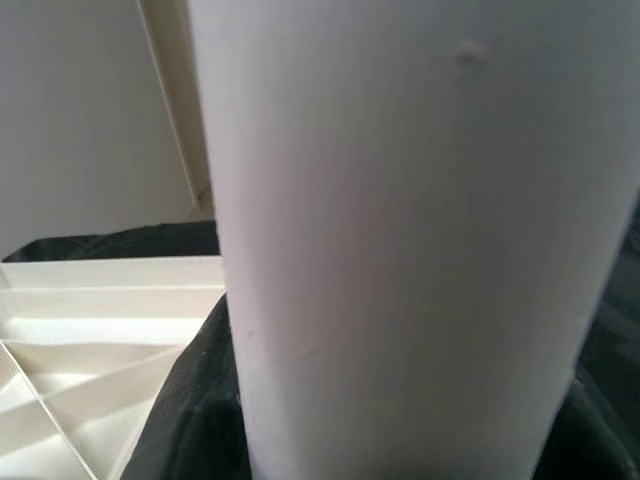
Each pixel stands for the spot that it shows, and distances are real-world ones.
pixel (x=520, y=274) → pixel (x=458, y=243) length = 1.0 centimetres
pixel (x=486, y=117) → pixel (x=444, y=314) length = 2.4 centimetres
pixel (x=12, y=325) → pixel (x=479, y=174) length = 36.5 centimetres
